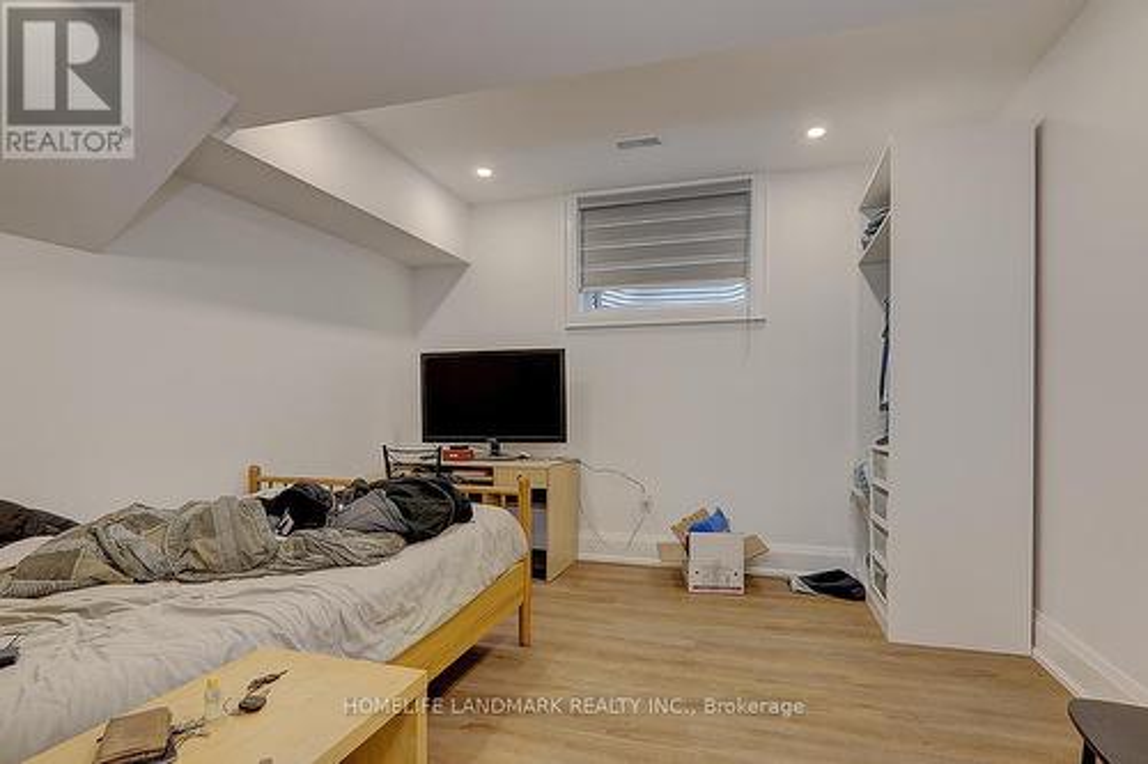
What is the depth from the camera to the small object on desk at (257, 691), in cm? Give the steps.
Opposite edges: (234, 711), (286, 669)
Real size across the view ≈ 12.7 cm
Size in the image = √((286 − 234)² + (711 − 669)²) = 67 px
Focal length ≈ 570 px
Distance = focal length × real size / size in the image = 570 × 12.7 / 67 = 108.0 cm
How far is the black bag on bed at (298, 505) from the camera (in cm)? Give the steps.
Opposite edges: (265, 513), (334, 500)
Real size across the view ≈ 26.8 cm
Size in the image = √((334 − 265)² + (513 − 500)²) = 70 px
Distance = focal length × real size / size in the image = 570 × 26.8 / 70 = 218.2 cm
